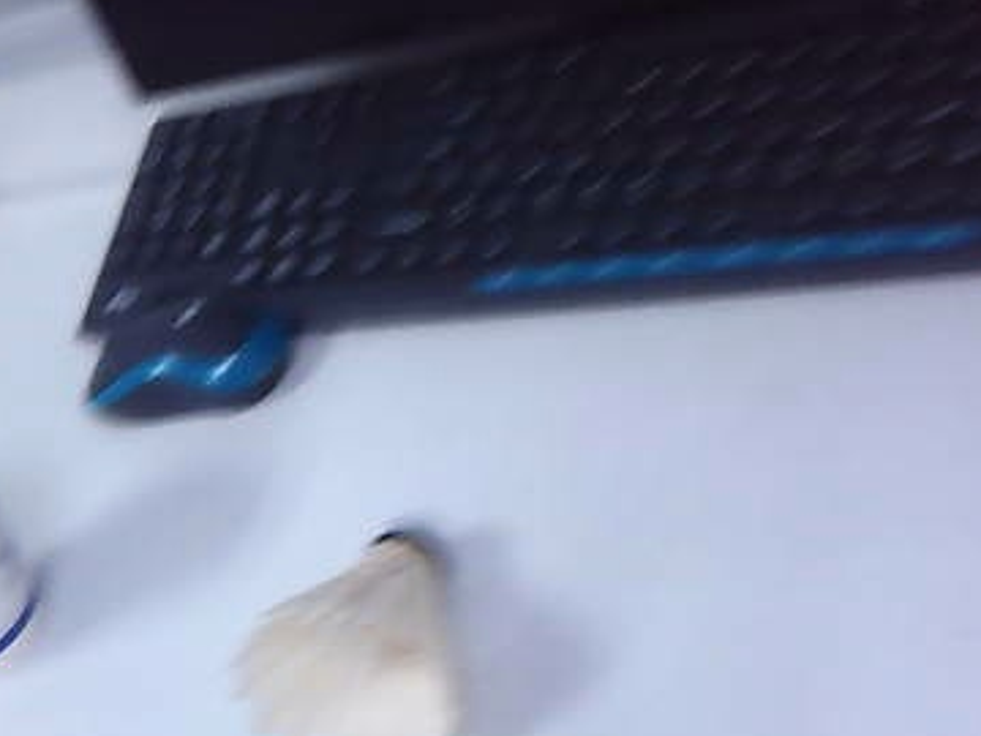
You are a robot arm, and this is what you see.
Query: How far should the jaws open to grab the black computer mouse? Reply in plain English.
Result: It's about 4.4 cm across.
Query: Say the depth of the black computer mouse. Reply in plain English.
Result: 50.5 cm from the camera.
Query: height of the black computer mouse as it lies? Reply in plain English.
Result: It's 3.4 cm tall.
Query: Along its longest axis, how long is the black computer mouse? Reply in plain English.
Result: 8.4 cm, roughly.
